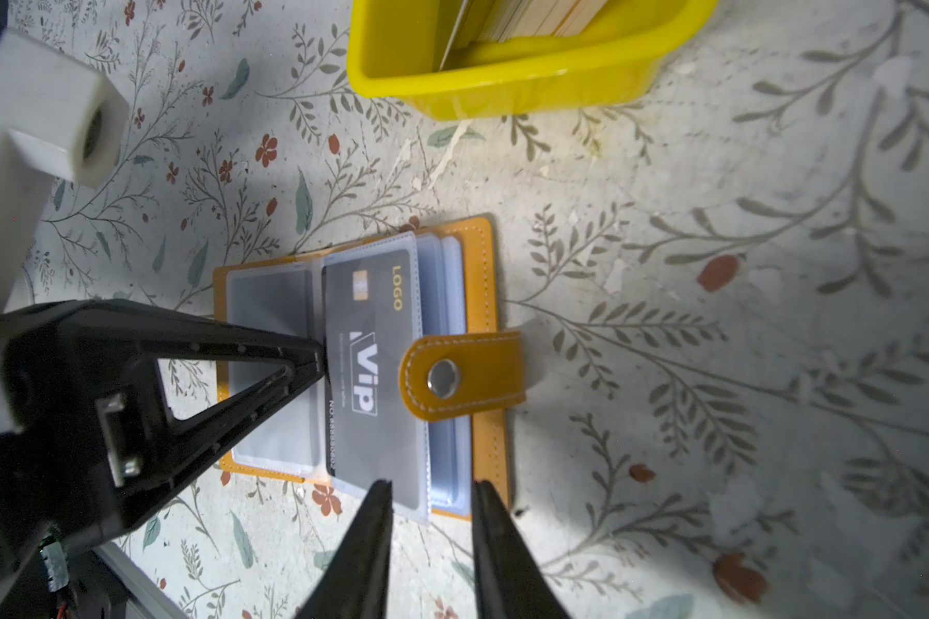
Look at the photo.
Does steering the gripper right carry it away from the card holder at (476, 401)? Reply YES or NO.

NO

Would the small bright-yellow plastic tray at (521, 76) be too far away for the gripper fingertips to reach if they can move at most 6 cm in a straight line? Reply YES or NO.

YES

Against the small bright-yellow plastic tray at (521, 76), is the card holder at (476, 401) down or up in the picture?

down

